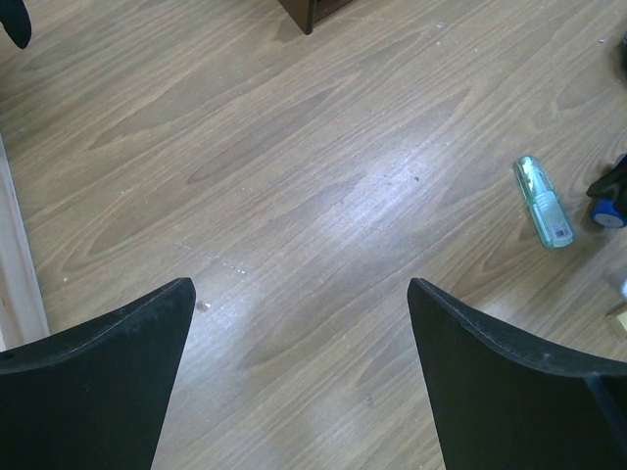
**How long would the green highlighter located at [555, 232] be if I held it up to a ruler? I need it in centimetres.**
8.6

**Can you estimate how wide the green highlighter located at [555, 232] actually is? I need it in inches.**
1.0

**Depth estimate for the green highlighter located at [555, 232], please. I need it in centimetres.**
32.6

